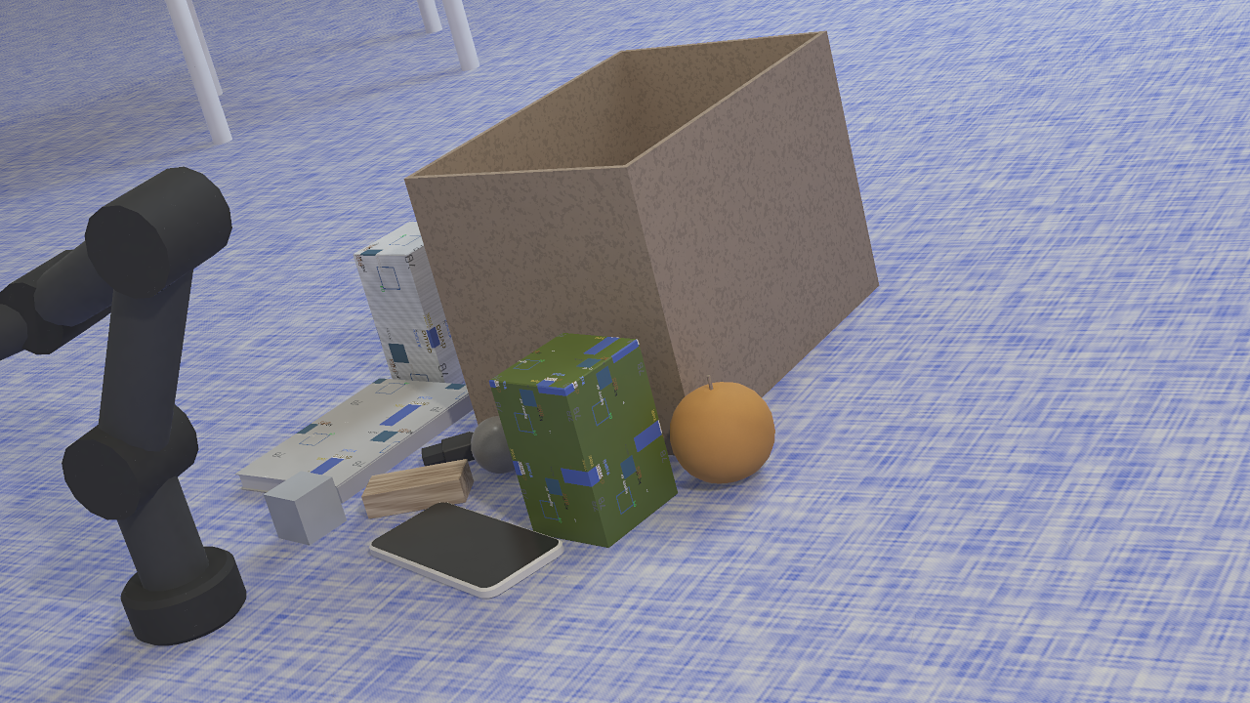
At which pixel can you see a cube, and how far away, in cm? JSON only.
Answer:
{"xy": [305, 508], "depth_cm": 132.0}

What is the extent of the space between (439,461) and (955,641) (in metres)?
0.51

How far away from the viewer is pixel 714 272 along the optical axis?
1315 mm

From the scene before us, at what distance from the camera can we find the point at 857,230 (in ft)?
4.89

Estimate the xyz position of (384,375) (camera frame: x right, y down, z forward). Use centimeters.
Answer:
(-21.2, 2.1, 161.3)

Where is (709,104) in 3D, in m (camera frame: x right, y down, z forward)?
(0.071, -0.206, 1.529)

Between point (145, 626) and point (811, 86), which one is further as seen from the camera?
point (811, 86)

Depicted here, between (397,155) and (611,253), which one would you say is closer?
(611,253)

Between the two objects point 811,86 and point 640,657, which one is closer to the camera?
point 640,657

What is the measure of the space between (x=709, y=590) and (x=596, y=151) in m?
0.51

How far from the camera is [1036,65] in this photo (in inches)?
79.12

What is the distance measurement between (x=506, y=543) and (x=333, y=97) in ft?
5.48

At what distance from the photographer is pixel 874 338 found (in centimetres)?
142.4

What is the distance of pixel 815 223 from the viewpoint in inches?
56.46

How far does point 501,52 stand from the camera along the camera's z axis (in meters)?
2.78

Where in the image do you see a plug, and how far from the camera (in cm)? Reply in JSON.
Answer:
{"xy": [448, 450], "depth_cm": 138.9}

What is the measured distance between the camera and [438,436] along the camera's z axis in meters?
1.45

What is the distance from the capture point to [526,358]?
1.23 metres

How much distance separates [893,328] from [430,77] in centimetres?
145.3
